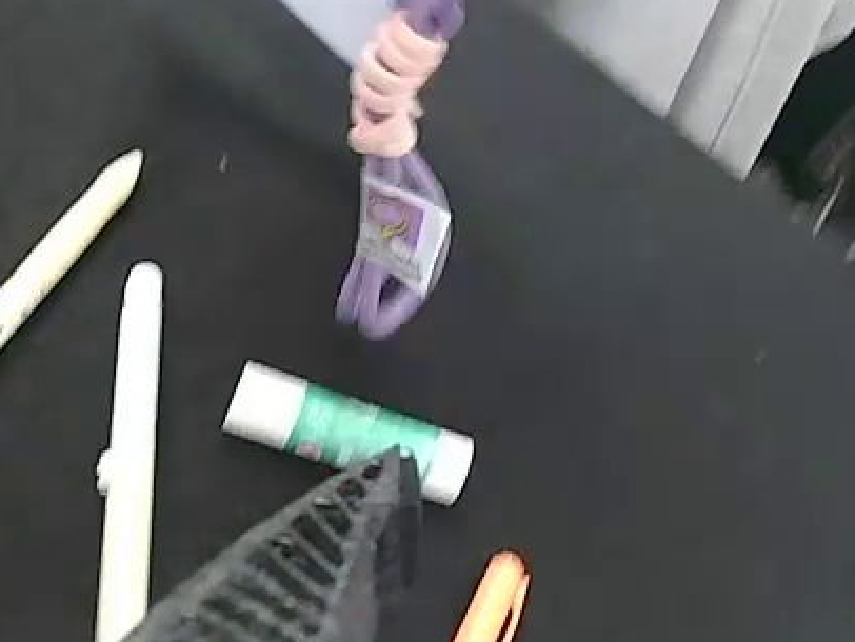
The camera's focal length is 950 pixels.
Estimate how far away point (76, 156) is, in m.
0.345
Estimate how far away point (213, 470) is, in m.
0.299
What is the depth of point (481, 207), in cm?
40.7
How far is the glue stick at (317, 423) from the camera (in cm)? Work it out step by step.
Actual size ≈ 7.9 cm
Endpoints: (234, 395), (465, 474)
Size in the image = √((465 − 234)² + (474 − 395)²) = 244 px
Distance from the camera = focal length × actual size ÷ size in the image = 950 × 7.9 ÷ 244 = 30.8 cm
